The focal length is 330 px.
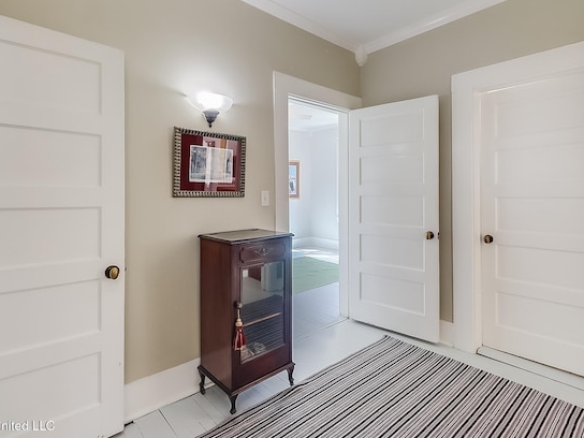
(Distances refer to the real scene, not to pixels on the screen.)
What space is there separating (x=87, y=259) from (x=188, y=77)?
125 cm

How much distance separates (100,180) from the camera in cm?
174

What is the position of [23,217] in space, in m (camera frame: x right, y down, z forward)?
(-1.23, -0.01, 1.55)

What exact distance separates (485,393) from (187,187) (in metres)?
2.31

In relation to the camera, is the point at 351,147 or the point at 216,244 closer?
the point at 216,244

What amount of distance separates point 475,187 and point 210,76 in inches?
83.9

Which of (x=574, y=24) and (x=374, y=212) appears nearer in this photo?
(x=574, y=24)

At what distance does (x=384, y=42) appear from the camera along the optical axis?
3.04 m

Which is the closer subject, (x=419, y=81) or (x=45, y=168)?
(x=45, y=168)

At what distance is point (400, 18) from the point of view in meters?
2.69

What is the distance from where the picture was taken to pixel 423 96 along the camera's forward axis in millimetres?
2807

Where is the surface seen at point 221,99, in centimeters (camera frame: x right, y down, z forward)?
(-45, -78, 216)

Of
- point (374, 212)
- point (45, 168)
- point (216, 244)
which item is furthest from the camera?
point (374, 212)

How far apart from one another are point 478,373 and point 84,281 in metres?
2.57

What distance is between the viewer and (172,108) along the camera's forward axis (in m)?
2.07

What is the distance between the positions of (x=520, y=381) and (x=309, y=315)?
6.21 feet

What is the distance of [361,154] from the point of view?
3.11 meters

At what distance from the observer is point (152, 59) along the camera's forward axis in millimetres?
1998

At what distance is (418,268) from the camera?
2.79 metres

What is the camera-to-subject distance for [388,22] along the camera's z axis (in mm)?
2750

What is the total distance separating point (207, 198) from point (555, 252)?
8.07 feet

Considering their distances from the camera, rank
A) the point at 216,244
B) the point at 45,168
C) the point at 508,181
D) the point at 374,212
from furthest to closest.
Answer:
the point at 374,212 > the point at 508,181 > the point at 216,244 > the point at 45,168

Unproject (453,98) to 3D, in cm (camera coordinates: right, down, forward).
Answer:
(129, -97, 258)
